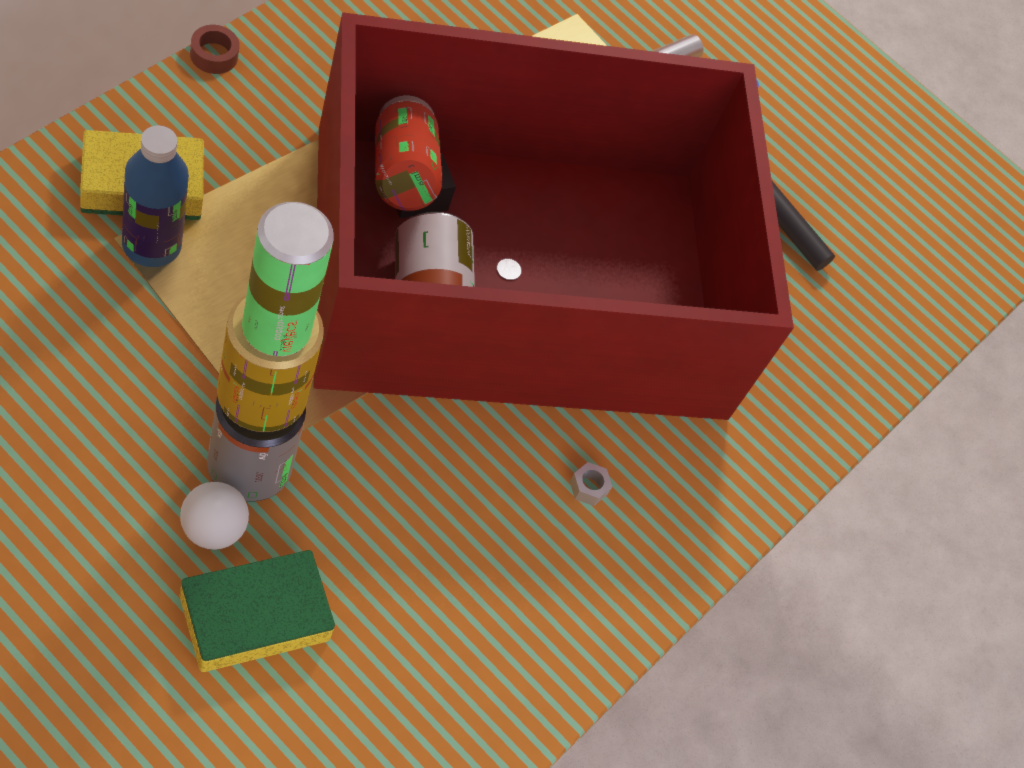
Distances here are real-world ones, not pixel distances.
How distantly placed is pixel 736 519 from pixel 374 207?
1.516 feet

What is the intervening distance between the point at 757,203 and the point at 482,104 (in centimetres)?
29.0

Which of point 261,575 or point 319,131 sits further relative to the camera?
point 319,131

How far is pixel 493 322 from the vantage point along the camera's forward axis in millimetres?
1406

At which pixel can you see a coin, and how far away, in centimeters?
[508, 269], 160.1 centimeters

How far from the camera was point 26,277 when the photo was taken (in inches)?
58.41

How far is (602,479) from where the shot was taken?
1500 millimetres

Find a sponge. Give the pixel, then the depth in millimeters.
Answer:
(256, 610), 1342 millimeters

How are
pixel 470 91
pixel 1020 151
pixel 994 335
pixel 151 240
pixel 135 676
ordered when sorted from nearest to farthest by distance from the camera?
1. pixel 135 676
2. pixel 151 240
3. pixel 470 91
4. pixel 994 335
5. pixel 1020 151

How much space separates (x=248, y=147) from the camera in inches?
63.46

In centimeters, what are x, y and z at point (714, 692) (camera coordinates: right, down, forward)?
(27.3, 41.5, 220.6)

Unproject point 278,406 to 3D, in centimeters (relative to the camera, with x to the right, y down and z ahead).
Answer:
(-18.5, 1.8, 129.6)

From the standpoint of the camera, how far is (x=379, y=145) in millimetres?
1515

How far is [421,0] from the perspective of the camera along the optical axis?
1761 mm

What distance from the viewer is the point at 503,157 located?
167.2cm

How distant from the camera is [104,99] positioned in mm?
1601

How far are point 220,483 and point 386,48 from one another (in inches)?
17.39

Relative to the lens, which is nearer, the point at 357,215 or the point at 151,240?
the point at 151,240

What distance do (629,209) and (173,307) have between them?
18.77 inches
